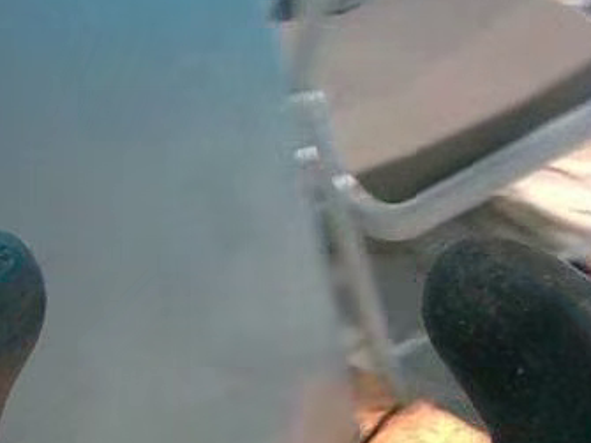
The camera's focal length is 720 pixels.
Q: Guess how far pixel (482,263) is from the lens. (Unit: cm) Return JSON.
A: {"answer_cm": 10}
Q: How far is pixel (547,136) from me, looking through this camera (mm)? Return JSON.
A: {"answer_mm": 797}
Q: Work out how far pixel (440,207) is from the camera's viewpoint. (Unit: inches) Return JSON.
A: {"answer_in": 30}
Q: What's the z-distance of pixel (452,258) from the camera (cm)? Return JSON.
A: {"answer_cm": 10}
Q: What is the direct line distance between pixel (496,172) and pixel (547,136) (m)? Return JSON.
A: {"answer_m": 0.07}
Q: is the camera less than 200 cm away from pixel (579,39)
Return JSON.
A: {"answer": true}
